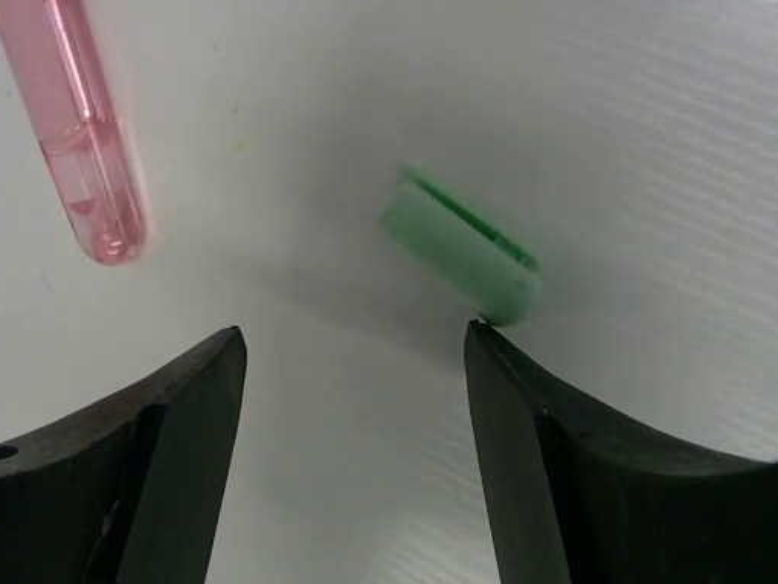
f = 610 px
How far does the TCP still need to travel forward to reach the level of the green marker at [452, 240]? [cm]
2 cm
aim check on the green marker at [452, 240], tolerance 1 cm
no
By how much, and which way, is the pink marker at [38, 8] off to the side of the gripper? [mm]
90 mm left
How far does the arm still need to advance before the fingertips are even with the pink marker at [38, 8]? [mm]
82 mm
